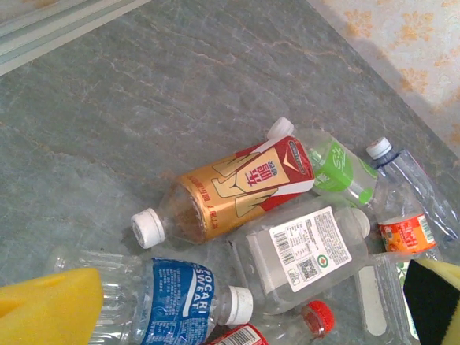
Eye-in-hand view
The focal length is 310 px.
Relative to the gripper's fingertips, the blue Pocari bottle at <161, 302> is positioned 6.3 centimeters left, 11.3 centimeters down and 8.2 centimeters forward.
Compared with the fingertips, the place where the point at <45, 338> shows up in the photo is lower.
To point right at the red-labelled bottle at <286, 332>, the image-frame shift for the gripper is down.
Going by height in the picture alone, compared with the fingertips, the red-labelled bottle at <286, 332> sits lower.
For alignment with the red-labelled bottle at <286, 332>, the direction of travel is right.
